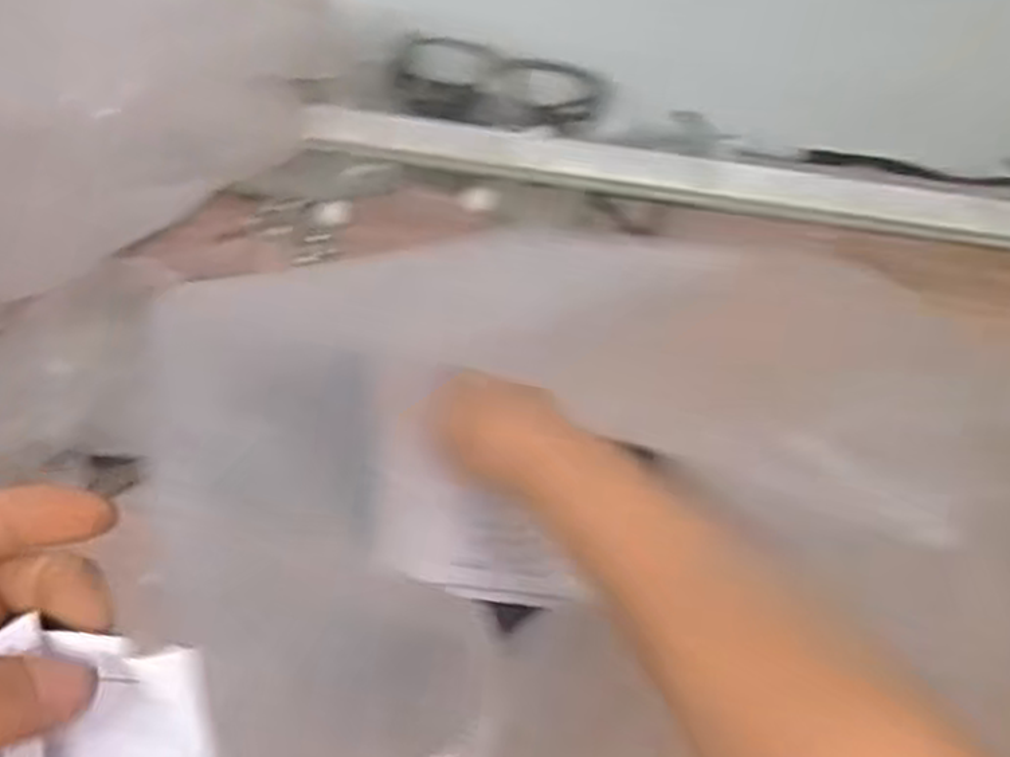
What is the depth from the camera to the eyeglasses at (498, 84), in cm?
82.7
